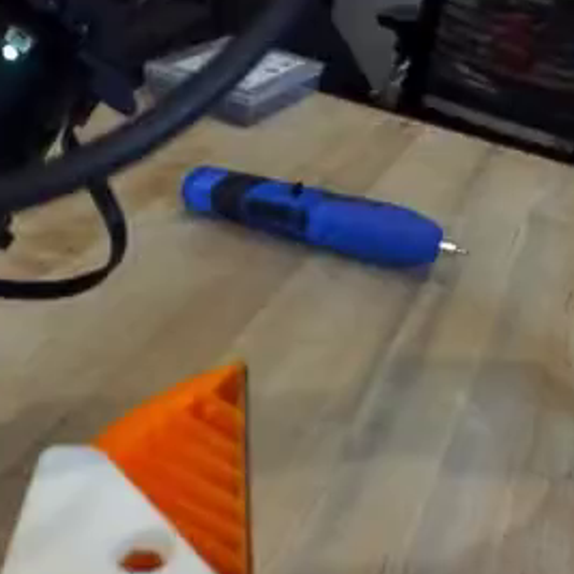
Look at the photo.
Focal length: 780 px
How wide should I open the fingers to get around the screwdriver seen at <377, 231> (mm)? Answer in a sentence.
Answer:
The true width of the screwdriver seen at <377, 231> is 41 millimetres.
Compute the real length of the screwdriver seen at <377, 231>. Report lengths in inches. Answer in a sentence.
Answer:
Tip to tip, the screwdriver seen at <377, 231> measures about 9.2 inches.
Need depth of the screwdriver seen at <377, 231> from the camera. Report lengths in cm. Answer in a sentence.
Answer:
From where the picture was taken, the screwdriver seen at <377, 231> is about 58.9 centimetres away.
